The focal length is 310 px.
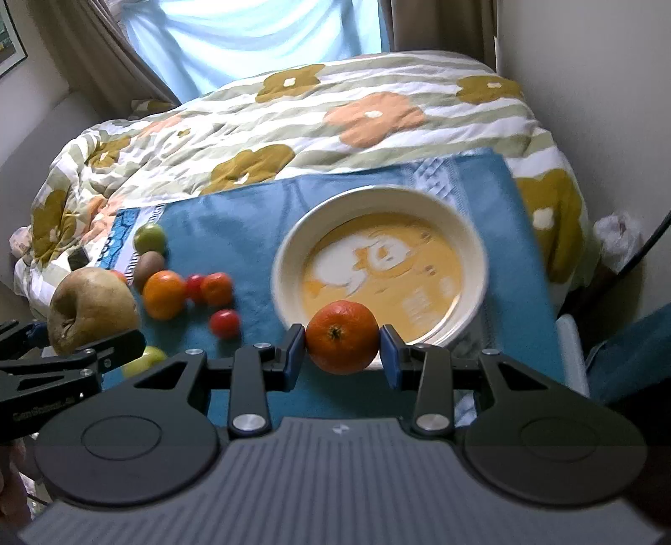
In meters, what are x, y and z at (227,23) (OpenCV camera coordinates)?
(-0.563, -1.193, 1.178)

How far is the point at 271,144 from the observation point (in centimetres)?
84.5

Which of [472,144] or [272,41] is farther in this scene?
[272,41]

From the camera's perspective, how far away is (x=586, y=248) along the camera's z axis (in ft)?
1.774

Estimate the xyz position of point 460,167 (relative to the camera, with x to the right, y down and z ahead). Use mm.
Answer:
(162, -121, 382)

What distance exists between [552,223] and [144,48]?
1993 mm

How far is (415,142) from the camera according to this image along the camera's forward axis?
0.744 metres

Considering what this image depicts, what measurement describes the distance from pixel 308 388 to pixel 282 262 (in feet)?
0.416

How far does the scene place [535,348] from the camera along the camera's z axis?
23.1cm

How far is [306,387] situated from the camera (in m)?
0.265

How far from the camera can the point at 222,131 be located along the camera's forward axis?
1.000 metres

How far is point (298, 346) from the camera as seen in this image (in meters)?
0.118

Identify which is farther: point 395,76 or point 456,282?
point 395,76

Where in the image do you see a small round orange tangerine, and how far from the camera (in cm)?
(342, 336), 12.8 cm

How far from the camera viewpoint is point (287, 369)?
9.8 cm

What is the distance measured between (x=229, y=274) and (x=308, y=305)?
0.117m

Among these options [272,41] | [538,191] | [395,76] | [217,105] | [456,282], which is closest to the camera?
[456,282]

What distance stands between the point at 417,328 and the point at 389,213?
0.140 m
